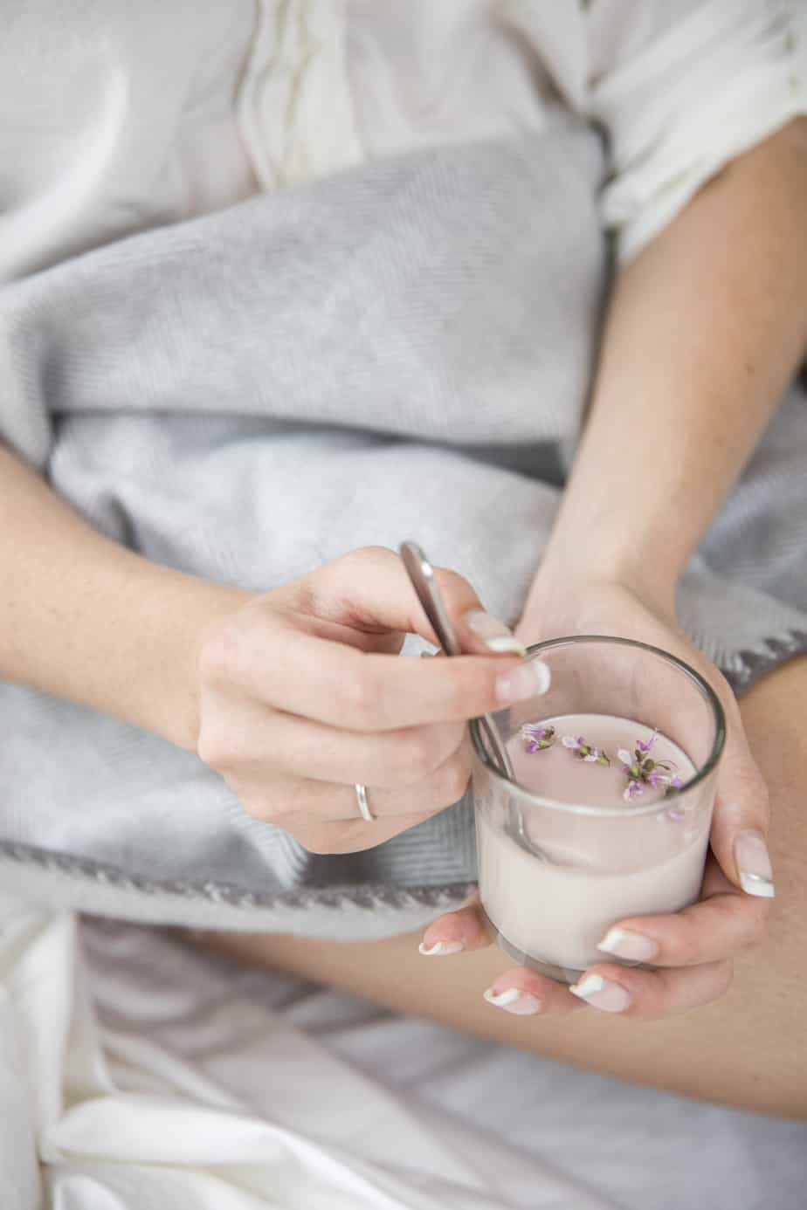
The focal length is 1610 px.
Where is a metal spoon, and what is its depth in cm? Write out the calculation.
Position in the image: (449, 639)
Edge pixels: (405, 542), (512, 780)
Span in the image = √((512 − 405)² + (780 − 542)²) = 261 px
Real span ≈ 7.2 cm
Distance = focal length × real span ÷ span in the image = 1610 × 7.2 ÷ 261 = 44.4 cm
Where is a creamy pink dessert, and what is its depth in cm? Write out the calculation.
Position in the image: (588, 849)
Edge pixels: (523, 952), (651, 729)
Span in the image = √((651 − 523)² + (952 − 729)²) = 257 px
Real span ≈ 7.7 cm
Distance = focal length × real span ÷ span in the image = 1610 × 7.7 ÷ 257 = 48.2 cm
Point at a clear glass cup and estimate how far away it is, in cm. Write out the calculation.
Position in the image: (592, 839)
Edge pixels: (536, 969), (655, 648)
Span in the image = √((655 − 536)² + (969 − 648)²) = 342 px
Real span ≈ 10.3 cm
Distance = focal length × real span ÷ span in the image = 1610 × 10.3 ÷ 342 = 48.5 cm
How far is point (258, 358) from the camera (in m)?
0.644
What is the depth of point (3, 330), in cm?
61.9
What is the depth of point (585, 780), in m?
0.491
